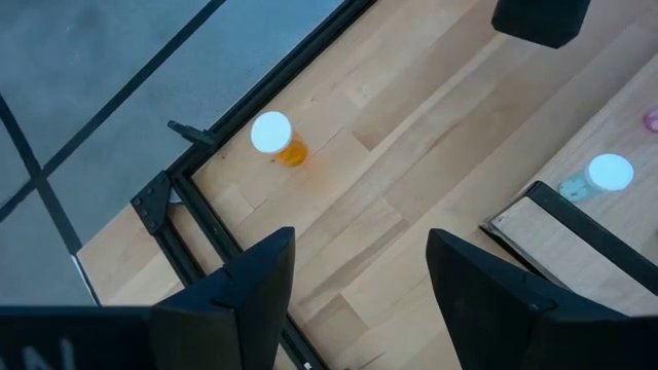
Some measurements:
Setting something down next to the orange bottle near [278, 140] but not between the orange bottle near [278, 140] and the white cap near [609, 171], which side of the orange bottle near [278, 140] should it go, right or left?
left
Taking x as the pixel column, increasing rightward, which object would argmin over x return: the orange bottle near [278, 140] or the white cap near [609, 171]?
the orange bottle
